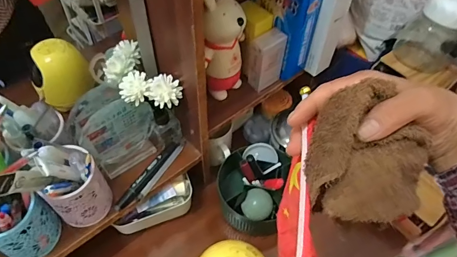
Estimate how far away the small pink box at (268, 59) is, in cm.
59.5
